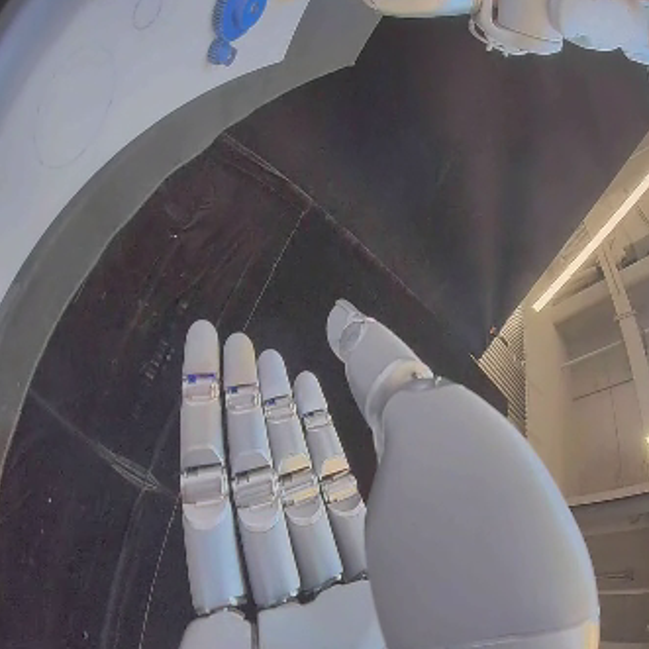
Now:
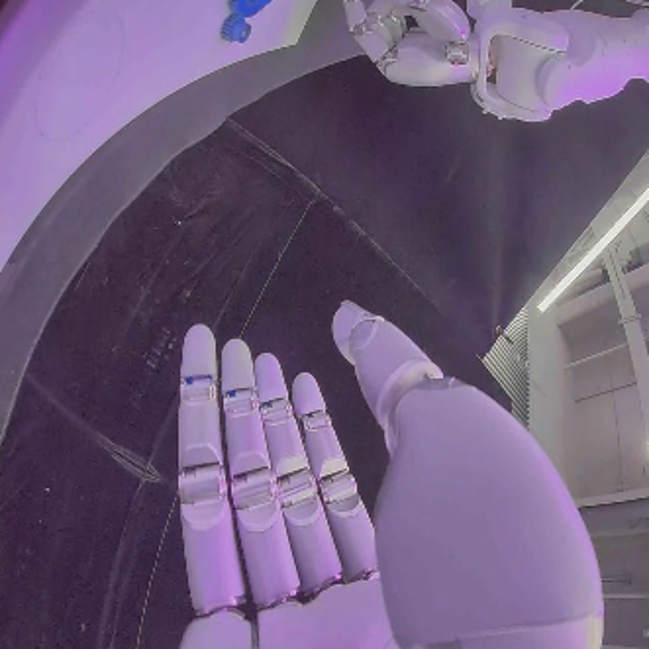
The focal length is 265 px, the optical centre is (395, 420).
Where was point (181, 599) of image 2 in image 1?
[182, 602]
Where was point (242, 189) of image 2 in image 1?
[236, 200]
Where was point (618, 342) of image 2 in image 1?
[615, 338]
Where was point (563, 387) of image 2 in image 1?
[561, 385]
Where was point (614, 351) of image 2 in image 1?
[611, 348]
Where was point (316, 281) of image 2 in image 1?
[310, 289]
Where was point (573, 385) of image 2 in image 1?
[570, 383]
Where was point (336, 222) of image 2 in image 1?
[329, 230]
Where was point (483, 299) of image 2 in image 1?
[477, 300]
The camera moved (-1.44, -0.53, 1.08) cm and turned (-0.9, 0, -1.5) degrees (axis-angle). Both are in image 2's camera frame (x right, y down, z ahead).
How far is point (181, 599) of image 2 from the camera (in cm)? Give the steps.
Same point in image 1: (182, 602)
Lens distortion: too large to triangulate
Estimated depth ≈ 48.9 cm
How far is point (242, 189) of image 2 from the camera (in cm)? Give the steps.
Same point in image 1: (236, 200)
Lens distortion: too large to triangulate
Estimated depth ≈ 61.0 cm
